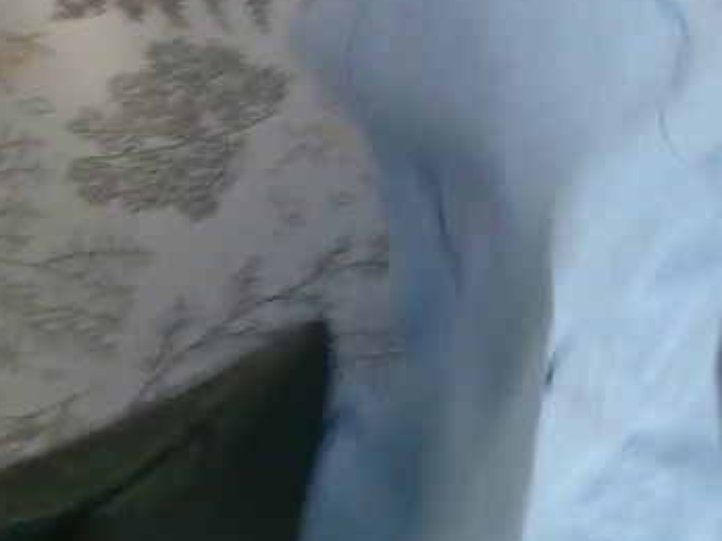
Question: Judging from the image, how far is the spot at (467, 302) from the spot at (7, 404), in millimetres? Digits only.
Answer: 150

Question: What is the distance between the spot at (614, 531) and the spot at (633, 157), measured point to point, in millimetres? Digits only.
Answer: 147

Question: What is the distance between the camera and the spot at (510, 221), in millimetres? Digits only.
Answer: 323

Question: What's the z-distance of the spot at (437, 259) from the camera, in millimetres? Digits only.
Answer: 326

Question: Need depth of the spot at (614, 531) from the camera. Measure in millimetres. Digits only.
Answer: 343

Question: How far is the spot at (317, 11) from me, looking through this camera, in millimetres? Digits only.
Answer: 317

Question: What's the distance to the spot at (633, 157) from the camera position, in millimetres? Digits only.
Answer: 337

